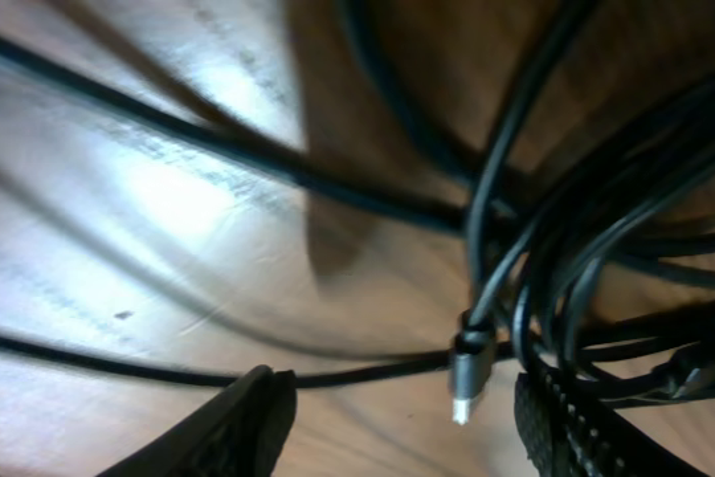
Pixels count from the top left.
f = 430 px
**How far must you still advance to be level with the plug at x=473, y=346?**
1.0 cm.

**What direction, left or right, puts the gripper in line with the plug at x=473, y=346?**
Right.

